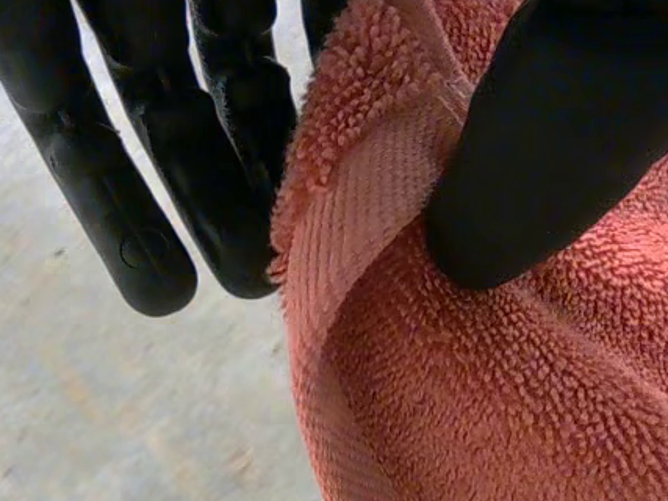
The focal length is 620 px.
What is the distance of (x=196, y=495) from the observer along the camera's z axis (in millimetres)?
646

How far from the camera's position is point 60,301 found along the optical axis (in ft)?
2.232

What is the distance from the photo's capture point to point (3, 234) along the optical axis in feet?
2.273

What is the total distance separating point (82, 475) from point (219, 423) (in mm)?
158

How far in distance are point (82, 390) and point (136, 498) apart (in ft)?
0.436

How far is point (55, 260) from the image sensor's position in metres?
0.689

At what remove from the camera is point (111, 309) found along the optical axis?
2.244 feet

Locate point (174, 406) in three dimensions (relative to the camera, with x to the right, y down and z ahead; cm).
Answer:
(-17.7, 17.3, 66.6)

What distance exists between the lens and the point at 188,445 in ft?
2.157

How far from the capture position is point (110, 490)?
64.1cm

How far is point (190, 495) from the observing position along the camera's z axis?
645mm

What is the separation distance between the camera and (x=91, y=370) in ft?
2.189

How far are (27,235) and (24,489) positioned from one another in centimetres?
28.1

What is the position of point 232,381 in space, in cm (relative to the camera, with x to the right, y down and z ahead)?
(-11.4, 14.7, 67.8)

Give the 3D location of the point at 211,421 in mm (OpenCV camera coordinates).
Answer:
(-136, 190, 666)

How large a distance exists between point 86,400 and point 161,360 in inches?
3.60
